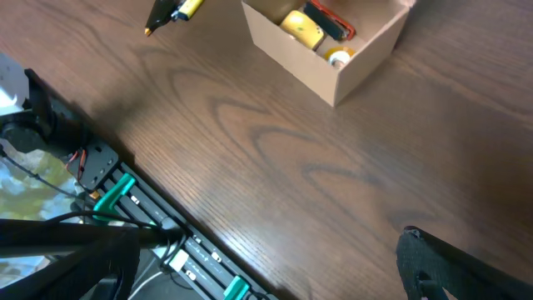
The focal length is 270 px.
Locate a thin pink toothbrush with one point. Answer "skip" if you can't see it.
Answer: skip
